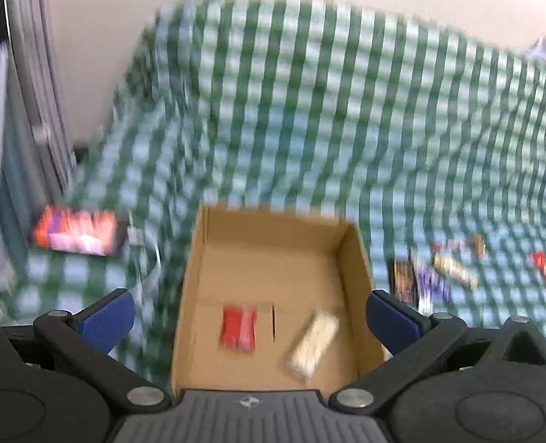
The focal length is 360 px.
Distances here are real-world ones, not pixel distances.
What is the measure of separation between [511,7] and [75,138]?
59.21 inches

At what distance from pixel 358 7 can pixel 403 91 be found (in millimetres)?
242

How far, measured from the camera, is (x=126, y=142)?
66.2 cm

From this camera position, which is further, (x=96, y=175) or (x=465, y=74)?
(x=465, y=74)

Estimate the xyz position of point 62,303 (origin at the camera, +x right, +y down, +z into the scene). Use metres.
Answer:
(-0.268, 0.108, 0.392)

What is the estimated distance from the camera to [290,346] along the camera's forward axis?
54.8cm

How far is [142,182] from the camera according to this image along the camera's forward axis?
0.607m

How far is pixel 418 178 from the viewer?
848 millimetres

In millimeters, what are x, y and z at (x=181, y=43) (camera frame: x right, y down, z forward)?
(-204, -406, 721)

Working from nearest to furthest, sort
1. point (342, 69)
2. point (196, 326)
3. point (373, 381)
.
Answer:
1. point (373, 381)
2. point (196, 326)
3. point (342, 69)

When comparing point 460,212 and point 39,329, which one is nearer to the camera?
point 39,329

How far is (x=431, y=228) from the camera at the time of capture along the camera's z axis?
82.3 centimetres

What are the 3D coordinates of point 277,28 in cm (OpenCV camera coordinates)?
(1.4, -43.7, 72.5)

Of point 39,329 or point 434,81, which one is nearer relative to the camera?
point 39,329

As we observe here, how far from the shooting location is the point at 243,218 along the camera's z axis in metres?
0.640

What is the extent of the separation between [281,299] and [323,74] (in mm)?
514

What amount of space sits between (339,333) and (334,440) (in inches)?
21.77

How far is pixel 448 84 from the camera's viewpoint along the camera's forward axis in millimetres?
783

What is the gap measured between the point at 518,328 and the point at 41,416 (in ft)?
0.382

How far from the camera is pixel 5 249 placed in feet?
3.091

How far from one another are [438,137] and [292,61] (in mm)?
410

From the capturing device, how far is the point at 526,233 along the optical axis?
2.782ft

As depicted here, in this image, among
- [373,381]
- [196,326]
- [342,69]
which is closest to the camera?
[373,381]
